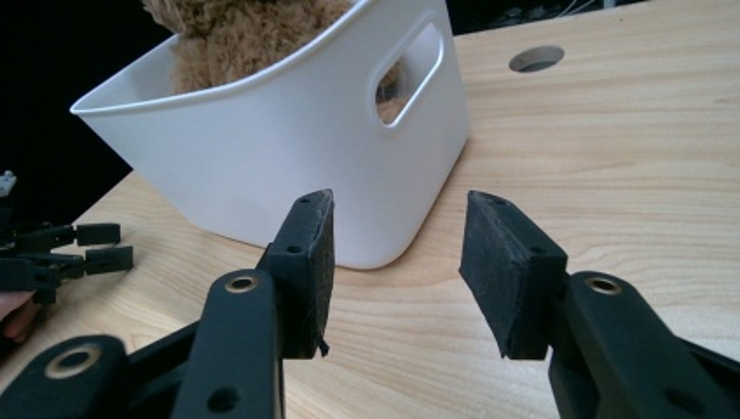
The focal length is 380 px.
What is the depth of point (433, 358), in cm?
20.3
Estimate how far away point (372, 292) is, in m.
0.248
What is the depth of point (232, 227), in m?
0.305
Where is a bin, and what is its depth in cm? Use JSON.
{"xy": [262, 164], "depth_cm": 19.6}
